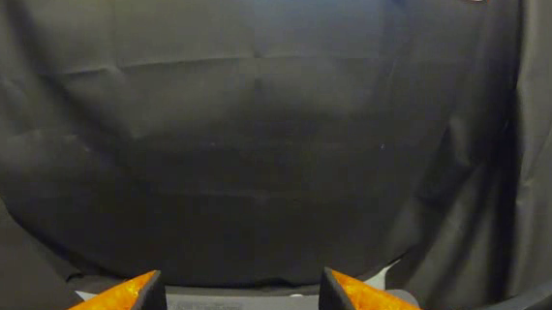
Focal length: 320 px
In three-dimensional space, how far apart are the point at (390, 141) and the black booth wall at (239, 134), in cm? Just about 34.8 cm.
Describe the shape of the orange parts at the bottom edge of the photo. Tapered, roughly triangular
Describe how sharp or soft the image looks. Somewhat soft and grainy
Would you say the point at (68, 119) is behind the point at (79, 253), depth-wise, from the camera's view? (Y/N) N
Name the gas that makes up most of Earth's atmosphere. Nitrogen
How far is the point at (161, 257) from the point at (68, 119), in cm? I'd say 49.1 cm.
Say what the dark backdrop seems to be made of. It seems to be made of black fabric or a similar thin, flexible sheet.
